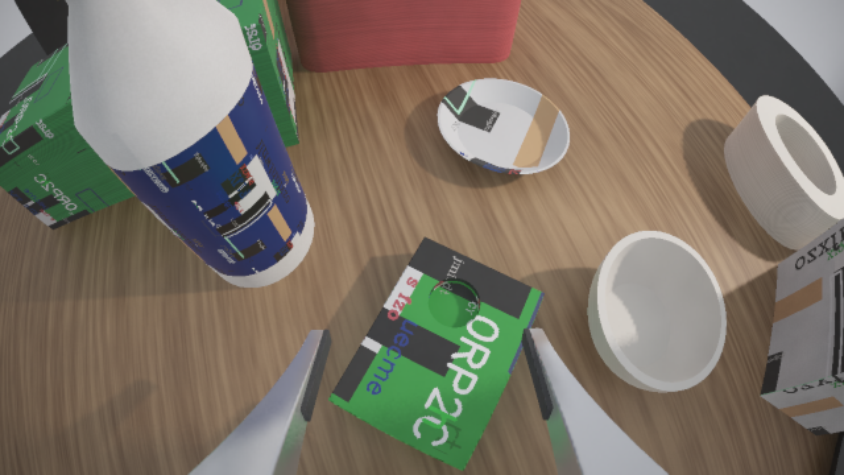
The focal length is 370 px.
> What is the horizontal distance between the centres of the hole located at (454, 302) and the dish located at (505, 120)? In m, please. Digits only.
0.113
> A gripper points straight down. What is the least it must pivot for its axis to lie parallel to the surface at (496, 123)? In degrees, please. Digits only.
90
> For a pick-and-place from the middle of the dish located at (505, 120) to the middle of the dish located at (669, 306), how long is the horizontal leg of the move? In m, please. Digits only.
0.131
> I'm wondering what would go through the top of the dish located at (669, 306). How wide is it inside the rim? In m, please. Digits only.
0.066
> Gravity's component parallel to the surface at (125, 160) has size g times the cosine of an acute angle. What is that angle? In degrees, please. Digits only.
0
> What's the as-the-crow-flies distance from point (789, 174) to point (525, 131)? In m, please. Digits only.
0.186
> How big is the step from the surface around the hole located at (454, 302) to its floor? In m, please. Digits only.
0.006
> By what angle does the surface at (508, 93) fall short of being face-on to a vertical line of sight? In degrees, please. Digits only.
43
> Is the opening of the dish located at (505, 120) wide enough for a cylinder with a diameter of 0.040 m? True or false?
true
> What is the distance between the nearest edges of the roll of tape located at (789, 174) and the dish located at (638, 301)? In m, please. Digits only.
0.113
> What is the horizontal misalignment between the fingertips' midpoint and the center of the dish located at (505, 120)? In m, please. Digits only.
0.139
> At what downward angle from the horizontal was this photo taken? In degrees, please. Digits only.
62
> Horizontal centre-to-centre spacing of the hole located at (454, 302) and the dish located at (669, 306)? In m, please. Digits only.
0.093
